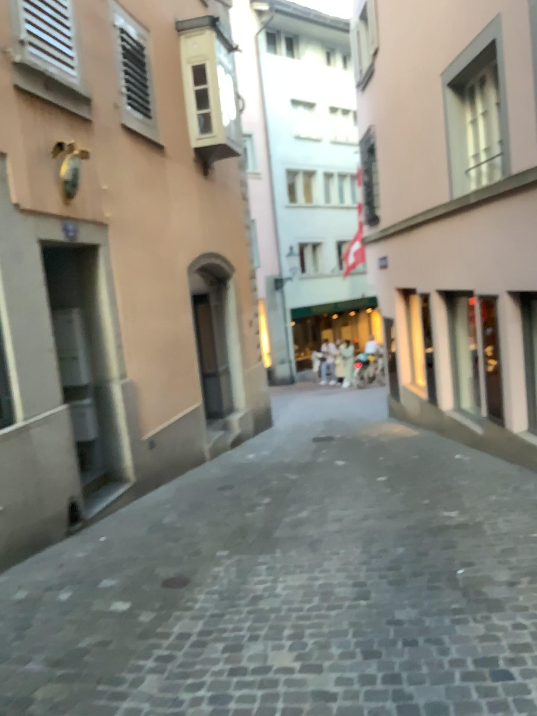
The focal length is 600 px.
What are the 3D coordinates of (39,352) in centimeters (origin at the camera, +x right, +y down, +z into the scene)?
(-180, 2, 475)

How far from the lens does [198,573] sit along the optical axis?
12.6ft

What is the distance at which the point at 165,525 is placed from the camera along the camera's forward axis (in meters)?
4.93

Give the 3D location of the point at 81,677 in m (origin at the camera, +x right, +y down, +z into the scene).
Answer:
(-0.83, 1.45, 2.69)

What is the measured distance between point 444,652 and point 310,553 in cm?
149

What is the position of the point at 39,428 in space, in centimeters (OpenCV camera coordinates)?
(-176, 60, 465)

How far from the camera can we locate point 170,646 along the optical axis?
2.90 meters

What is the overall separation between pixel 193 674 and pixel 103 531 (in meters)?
2.45

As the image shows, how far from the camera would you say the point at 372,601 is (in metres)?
3.16

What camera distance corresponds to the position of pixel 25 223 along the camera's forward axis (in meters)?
4.66

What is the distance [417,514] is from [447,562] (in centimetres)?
103

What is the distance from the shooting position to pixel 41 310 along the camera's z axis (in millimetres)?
4816

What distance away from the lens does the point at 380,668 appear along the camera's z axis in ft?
8.22

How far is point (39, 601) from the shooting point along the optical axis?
3553 mm

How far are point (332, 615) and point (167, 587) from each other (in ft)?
3.65

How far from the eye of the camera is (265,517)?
16.3 feet
